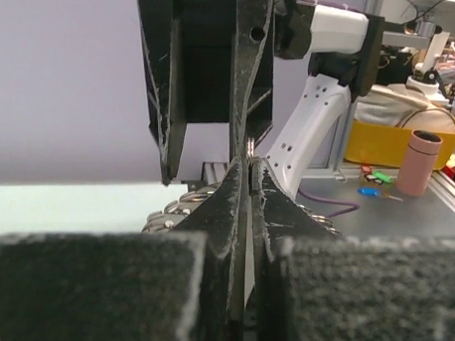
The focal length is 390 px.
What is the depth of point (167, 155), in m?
0.207
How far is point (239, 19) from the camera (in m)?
0.213
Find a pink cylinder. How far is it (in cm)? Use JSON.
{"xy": [424, 144], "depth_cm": 80.9}
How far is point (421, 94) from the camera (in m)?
0.995
